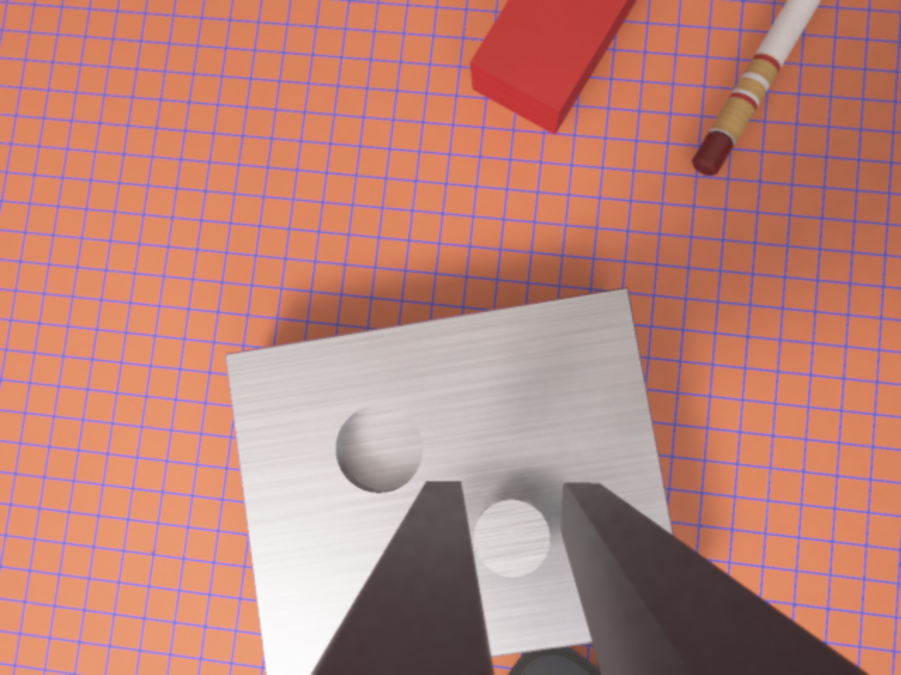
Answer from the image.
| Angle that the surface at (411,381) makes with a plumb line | 90 deg |
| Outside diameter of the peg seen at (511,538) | 0.017 m |
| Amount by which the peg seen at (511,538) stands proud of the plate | 0.009 m |
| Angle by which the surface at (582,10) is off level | 0 deg |
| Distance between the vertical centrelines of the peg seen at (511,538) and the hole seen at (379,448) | 0.037 m |
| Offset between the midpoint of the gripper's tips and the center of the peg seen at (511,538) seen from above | 0.009 m |
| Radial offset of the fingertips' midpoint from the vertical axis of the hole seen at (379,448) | 0.033 m |
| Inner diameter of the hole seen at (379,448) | 0.021 m |
